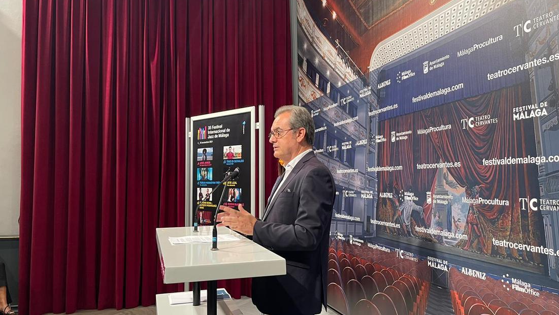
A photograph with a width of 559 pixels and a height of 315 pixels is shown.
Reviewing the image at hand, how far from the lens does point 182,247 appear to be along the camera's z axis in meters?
1.40

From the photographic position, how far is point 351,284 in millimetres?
3123

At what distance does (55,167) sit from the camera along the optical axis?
3532mm

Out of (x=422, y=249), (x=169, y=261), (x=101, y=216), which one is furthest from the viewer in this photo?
(x=101, y=216)

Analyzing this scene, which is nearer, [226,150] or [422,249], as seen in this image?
[422,249]

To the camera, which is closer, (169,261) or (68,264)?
(169,261)

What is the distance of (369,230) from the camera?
114 inches

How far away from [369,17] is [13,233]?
3777 mm

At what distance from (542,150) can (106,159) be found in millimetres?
3465

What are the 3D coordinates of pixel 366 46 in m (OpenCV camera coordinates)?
(0.69, -0.87, 2.97)

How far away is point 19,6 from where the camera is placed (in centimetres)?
370

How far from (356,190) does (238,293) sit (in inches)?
71.1

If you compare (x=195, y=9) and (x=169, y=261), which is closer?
(x=169, y=261)

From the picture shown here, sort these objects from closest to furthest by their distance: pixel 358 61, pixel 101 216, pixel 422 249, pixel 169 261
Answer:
pixel 169 261 < pixel 422 249 < pixel 358 61 < pixel 101 216

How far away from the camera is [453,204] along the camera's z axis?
2.08 m

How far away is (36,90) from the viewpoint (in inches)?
138

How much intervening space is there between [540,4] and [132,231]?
3.59 m

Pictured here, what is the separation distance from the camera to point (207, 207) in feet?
10.7

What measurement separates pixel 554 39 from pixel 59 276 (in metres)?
4.03

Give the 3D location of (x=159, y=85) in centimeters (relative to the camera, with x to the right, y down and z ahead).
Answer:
(-125, -75, 391)

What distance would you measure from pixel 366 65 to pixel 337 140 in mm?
763

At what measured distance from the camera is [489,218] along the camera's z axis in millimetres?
1876

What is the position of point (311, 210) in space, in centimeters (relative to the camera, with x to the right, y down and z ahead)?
(13, 22, 155)
